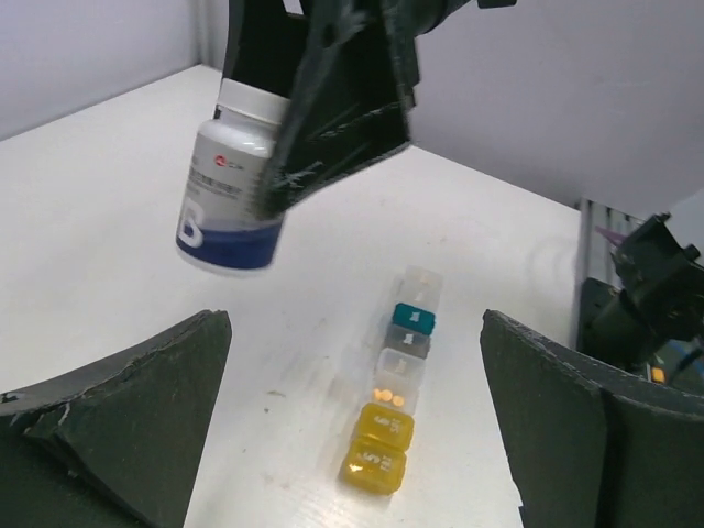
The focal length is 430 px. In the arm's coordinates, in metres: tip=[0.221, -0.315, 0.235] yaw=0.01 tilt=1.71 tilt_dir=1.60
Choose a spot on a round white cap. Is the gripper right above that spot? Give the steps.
Round white cap: at (245, 99)
Going straight down, the gripper lands at: (302, 525)
Offset right in the picture ≈ -0.054 m
Offset up in the picture ≈ 0.090 m
Picture right, in the arm's axes = (cos(yaw), sin(yaw)) = (cos(0.01), sin(0.01)) = (1.000, 0.010)
Picture up, in the arm's axes = (-sin(yaw), cos(yaw)) = (-0.010, 1.000)
Move = offset right × picture right + offset up × picture up = -0.054 × (1.000, 0.010) + 0.090 × (-0.010, 1.000) = (-0.055, 0.089) m
Target = tip + move = (0.221, -0.315) + (-0.055, 0.089) = (0.166, -0.226) m
Distance to move = √((-0.055)² + 0.089²) = 0.105 m
Lined up (within 0.02 m)? 0.105 ≥ 0.02, so no
